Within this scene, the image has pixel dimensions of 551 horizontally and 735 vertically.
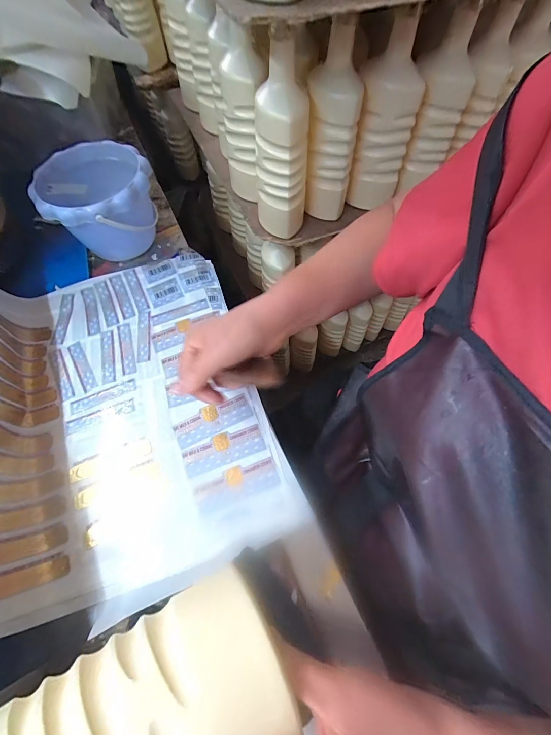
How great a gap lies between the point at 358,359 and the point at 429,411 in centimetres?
96.2

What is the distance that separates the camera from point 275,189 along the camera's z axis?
1.440 feet

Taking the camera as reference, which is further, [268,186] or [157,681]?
[268,186]

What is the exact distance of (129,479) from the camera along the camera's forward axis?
0.349m

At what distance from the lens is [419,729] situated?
19.0 centimetres

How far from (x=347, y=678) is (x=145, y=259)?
55.4cm

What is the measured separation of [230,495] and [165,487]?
0.072m

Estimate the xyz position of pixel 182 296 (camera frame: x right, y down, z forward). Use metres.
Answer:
(-0.140, -0.108, 0.467)

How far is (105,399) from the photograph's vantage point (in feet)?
1.299

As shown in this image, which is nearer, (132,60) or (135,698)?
(135,698)

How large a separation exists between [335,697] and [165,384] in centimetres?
33.3

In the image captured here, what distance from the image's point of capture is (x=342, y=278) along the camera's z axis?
31.8cm

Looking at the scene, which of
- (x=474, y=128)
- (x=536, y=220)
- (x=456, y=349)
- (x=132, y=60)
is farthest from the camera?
(x=132, y=60)

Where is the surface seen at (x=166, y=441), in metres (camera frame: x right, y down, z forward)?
(-0.129, 0.088, 0.367)

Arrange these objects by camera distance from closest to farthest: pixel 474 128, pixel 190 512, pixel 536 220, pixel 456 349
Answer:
pixel 536 220, pixel 456 349, pixel 190 512, pixel 474 128

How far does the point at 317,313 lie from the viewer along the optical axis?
0.332 metres

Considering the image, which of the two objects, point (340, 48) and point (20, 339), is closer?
point (340, 48)

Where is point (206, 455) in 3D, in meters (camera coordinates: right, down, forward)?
(-0.081, 0.103, 0.361)

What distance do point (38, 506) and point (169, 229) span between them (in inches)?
17.39

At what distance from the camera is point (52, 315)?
1.497 ft

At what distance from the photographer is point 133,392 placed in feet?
1.309

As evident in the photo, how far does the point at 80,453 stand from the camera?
36.7cm

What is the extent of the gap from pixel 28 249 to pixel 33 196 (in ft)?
0.403
